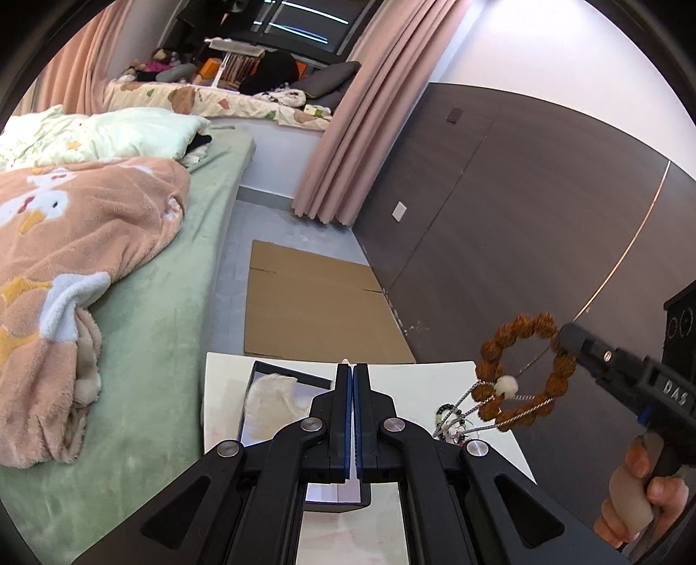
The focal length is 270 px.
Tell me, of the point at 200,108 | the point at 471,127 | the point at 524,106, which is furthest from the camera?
the point at 200,108

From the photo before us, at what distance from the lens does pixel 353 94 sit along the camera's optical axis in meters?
1.099

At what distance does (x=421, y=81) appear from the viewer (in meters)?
1.106

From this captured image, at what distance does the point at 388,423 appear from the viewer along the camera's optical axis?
3.06 inches

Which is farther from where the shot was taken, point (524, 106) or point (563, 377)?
point (524, 106)

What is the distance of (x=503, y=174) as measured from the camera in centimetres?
79.1

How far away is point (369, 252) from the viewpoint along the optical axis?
5.172 feet

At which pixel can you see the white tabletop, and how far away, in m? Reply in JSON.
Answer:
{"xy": [404, 370], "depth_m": 0.375}

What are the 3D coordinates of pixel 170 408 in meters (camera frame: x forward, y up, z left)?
(0.197, -0.101, 0.169)

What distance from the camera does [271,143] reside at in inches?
52.08

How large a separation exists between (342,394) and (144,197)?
1.432 ft

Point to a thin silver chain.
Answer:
[491,398]

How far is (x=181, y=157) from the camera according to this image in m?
0.505

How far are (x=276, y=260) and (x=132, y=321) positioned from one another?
101.3cm

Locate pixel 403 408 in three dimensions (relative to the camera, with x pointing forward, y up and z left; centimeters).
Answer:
(32.2, -13.7, -7.0)

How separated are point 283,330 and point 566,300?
920mm

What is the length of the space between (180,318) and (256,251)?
3.225 feet

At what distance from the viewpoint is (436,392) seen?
0.365 meters

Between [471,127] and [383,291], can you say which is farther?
[383,291]
